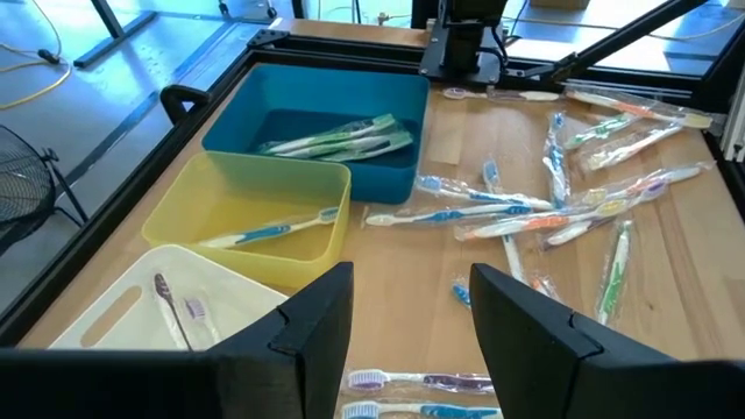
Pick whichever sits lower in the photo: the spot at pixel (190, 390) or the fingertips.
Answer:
the spot at pixel (190, 390)
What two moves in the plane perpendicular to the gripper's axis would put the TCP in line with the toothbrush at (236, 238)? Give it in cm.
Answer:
left by 16.1, down by 10.8
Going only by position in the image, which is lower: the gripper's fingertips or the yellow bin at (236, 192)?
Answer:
the gripper's fingertips
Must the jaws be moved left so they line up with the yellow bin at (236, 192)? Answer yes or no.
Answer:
yes
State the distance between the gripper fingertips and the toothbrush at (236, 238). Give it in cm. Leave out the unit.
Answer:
33.7
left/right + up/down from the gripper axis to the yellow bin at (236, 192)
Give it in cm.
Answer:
left by 18.2, down by 7.8
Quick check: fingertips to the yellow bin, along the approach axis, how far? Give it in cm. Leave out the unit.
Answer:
34.5
